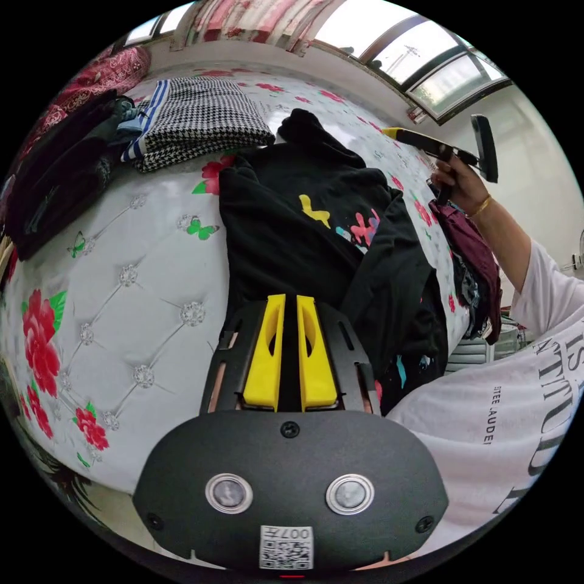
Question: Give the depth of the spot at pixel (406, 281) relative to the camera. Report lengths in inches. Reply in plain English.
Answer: The spot at pixel (406, 281) sits 12.8 inches from the camera.

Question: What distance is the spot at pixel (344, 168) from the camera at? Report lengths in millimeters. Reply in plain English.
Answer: In camera coordinates, the spot at pixel (344, 168) has a depth of 344 millimeters.

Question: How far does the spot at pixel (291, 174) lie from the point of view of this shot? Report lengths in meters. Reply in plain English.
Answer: The depth of the spot at pixel (291, 174) is 0.297 meters.

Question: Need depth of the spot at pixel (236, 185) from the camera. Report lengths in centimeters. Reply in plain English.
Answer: Relative to the camera, the spot at pixel (236, 185) sits at a depth of 21.8 centimeters.

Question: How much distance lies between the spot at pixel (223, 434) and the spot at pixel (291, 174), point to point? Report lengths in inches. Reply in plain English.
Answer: Measured point to point, the spot at pixel (223, 434) and the spot at pixel (291, 174) are 15.3 inches apart.

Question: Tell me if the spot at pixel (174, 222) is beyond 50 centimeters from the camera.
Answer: no

